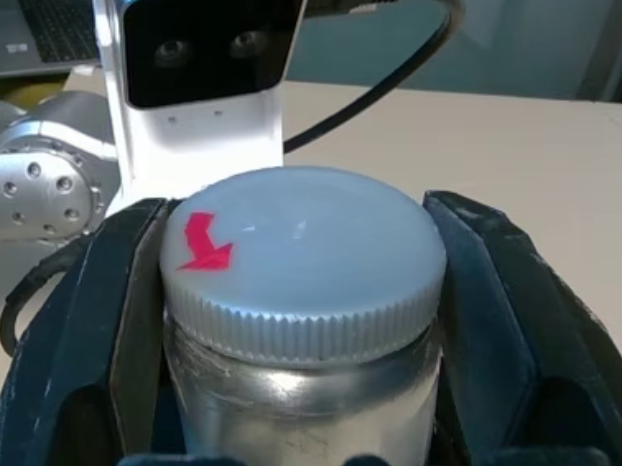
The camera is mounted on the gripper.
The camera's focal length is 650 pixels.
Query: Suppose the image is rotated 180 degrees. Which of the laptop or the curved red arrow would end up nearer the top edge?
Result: the curved red arrow
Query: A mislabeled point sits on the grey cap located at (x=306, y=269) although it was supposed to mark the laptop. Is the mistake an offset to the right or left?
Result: right
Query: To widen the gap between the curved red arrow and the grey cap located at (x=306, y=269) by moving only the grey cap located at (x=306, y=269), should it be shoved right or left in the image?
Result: right
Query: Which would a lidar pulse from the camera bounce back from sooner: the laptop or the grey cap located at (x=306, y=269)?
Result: the grey cap
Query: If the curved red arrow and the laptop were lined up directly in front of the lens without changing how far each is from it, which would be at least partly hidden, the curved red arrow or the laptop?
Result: the laptop
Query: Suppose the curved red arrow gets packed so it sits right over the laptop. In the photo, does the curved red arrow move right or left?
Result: left
